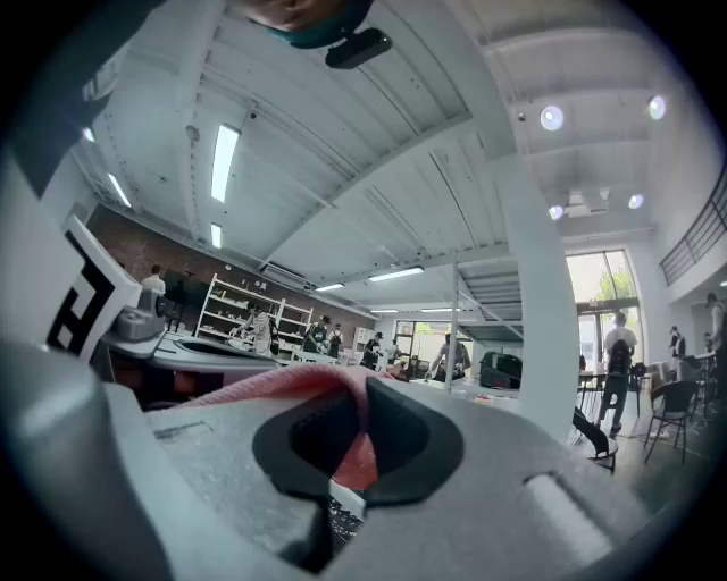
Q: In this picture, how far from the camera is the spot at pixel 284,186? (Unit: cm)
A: 192.1
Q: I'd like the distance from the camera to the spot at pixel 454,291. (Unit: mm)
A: 1158
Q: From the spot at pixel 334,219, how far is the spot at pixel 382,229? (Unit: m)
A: 0.747
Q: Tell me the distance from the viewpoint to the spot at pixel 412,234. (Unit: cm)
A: 249.0
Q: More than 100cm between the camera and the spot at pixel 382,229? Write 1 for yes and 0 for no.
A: 1
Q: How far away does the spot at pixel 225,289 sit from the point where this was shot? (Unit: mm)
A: 3736
